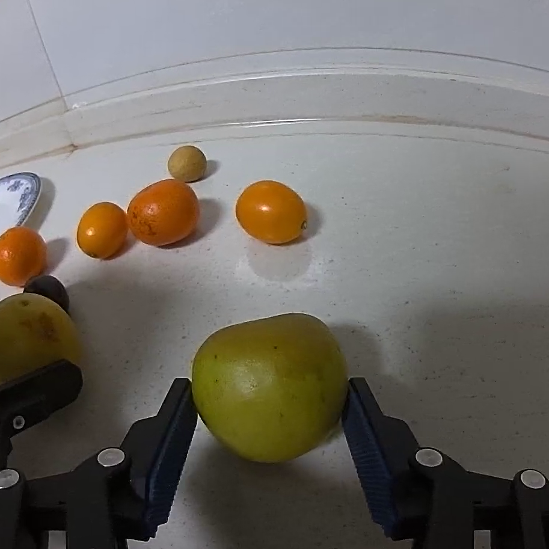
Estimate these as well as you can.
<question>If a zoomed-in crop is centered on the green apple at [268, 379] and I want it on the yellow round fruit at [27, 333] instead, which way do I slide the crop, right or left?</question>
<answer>left</answer>
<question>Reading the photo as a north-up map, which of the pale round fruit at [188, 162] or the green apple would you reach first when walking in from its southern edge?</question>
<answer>the green apple</answer>
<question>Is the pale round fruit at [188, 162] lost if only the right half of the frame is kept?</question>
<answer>yes</answer>
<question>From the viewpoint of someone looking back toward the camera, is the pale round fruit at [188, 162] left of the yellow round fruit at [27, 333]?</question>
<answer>yes</answer>
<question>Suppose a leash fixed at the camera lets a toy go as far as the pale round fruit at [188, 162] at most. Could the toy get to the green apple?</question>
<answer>yes</answer>
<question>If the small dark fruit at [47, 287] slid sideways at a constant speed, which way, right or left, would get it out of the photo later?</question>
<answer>right</answer>
